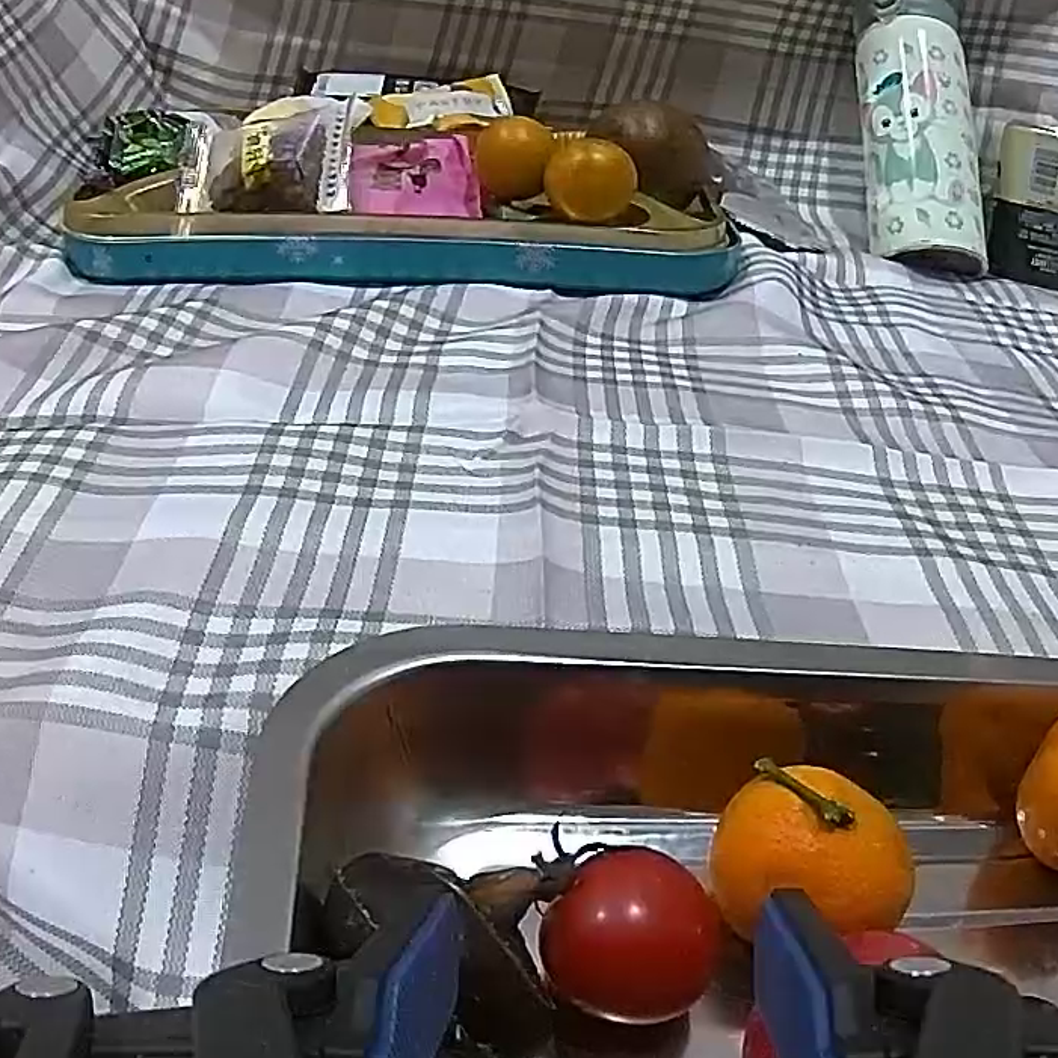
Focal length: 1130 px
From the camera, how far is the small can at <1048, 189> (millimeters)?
It's about 546 mm away.
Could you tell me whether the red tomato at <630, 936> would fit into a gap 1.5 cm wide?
no
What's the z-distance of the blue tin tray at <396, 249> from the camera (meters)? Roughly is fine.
Maybe 0.43 m.
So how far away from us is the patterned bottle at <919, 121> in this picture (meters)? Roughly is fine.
The camera is 0.53 m from the patterned bottle at <919, 121>.
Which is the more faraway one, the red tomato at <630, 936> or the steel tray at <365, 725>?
The steel tray, I'd say.
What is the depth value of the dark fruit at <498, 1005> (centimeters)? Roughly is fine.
Roughly 18 cm from the viewpoint.
